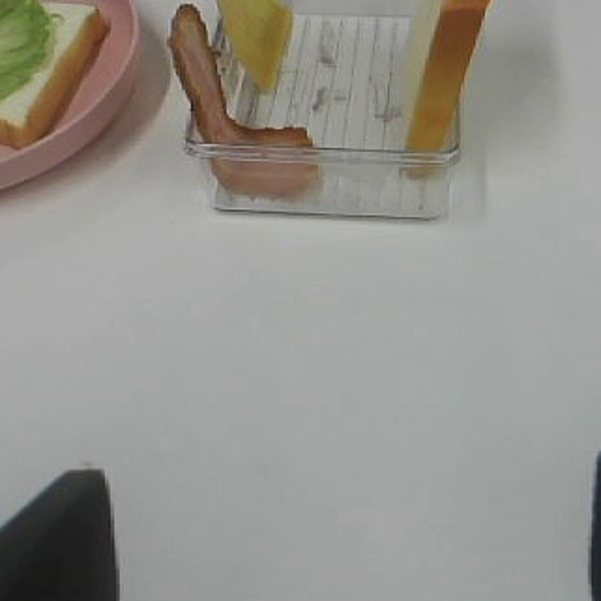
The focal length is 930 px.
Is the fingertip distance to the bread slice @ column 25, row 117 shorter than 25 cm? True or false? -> false
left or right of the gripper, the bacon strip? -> The answer is left.
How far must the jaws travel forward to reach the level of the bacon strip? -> About 35 cm.
